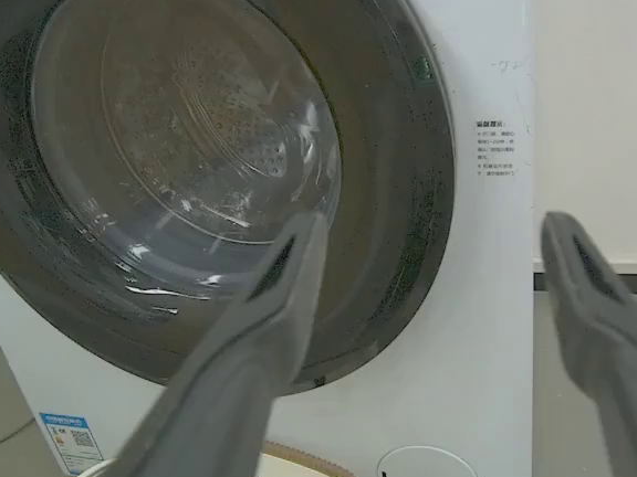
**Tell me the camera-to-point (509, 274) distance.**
~45.3 cm.

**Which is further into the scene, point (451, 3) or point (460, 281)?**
Point (460, 281).

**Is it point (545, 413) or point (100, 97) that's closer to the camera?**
Point (100, 97).

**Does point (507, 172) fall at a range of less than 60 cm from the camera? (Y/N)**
Y.

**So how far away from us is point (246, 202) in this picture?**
~56.2 cm.

